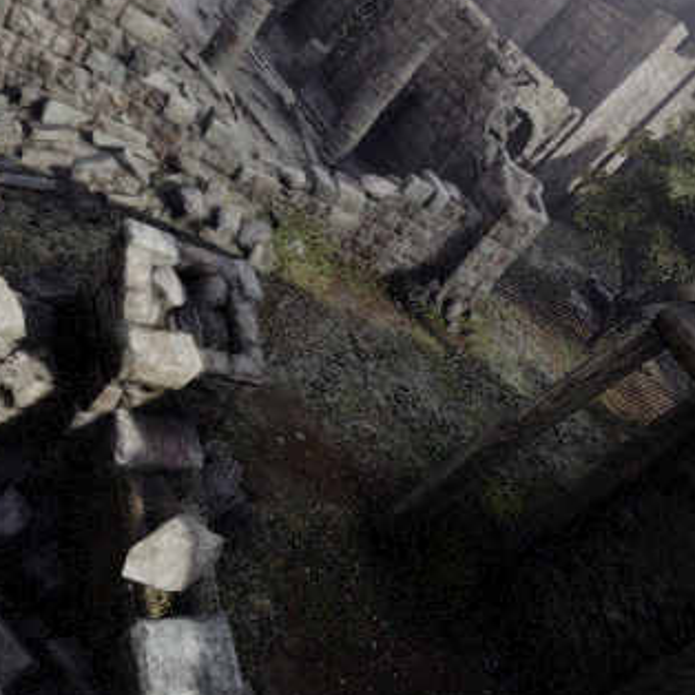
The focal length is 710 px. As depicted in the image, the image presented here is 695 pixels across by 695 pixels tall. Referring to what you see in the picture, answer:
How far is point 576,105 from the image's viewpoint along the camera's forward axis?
29.2m

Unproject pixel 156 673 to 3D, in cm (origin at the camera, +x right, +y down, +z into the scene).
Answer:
(-120, 211, 511)

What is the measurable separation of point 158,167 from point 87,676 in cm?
850

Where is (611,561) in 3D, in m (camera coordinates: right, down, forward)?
(3.49, 2.75, 9.11)

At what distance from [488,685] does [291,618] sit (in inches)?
113

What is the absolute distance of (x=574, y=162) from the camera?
31.9 metres

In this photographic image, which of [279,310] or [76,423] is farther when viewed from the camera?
[279,310]

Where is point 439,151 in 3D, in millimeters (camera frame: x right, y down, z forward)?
(2383, -4991, 17338)

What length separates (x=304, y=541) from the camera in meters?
8.73

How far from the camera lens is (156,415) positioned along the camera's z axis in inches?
255

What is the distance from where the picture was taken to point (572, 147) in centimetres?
3018

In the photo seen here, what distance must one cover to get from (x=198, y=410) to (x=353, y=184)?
26.8ft

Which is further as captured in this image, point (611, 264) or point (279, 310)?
point (611, 264)

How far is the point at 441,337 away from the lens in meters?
15.3

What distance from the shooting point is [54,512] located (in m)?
6.66

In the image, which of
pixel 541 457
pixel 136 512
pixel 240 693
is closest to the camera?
pixel 240 693

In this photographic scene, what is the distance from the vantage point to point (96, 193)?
10.9m

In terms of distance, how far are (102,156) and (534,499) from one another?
365 inches

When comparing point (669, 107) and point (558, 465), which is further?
point (669, 107)

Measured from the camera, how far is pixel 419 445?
11.8m

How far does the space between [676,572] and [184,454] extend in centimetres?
605

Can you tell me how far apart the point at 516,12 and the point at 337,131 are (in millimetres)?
20882

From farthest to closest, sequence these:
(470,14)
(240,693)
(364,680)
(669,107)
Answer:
(669,107) → (470,14) → (364,680) → (240,693)
